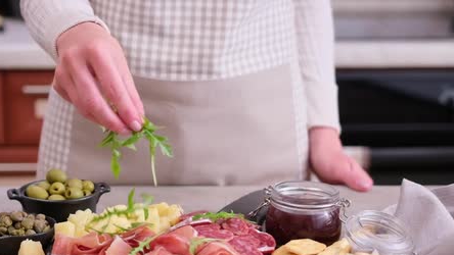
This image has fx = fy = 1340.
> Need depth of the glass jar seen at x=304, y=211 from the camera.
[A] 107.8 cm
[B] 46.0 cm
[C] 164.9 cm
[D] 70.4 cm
C
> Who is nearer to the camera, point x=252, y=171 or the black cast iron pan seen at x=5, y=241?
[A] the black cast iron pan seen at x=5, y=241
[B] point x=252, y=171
A
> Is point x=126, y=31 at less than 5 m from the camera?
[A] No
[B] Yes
B
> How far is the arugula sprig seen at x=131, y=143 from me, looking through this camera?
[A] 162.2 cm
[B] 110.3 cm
A
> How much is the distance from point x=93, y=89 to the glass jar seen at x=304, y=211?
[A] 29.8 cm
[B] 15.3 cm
A
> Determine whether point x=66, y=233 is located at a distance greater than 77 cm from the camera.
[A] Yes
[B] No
A
